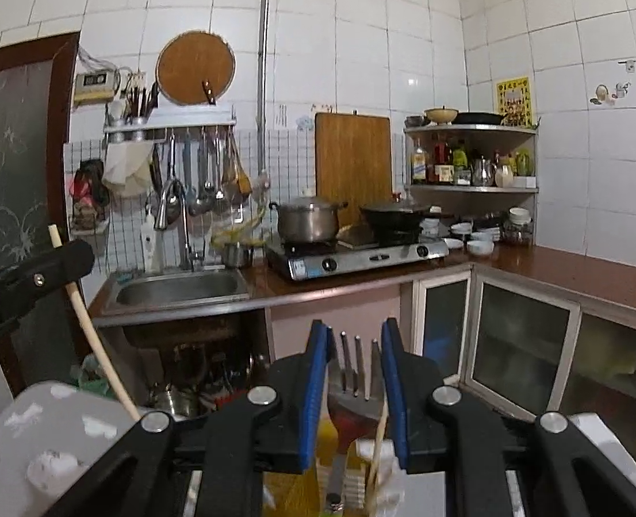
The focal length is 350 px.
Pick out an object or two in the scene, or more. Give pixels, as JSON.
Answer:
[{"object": "fork", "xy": [351, 399]}]

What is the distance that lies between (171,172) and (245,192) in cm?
34.2

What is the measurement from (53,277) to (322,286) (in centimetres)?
109.4

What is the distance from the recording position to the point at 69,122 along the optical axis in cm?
121.1

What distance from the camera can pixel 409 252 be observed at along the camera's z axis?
1.392 meters

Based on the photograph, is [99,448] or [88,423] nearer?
[99,448]

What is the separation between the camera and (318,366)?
10.0cm

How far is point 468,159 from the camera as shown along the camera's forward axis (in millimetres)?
1800

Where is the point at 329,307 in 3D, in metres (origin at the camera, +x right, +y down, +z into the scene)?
(0.041, 0.175, 1.262)

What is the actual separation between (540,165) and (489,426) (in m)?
1.970

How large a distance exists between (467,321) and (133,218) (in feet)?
5.150

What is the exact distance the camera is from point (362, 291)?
1.315m

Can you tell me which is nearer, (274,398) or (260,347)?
(274,398)

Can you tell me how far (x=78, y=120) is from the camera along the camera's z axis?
1225 millimetres

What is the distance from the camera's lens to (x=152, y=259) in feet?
4.664

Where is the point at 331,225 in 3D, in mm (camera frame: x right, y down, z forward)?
(52, -127, 1368)

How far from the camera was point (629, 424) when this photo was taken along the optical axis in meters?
0.767

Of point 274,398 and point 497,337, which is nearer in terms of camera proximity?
point 274,398
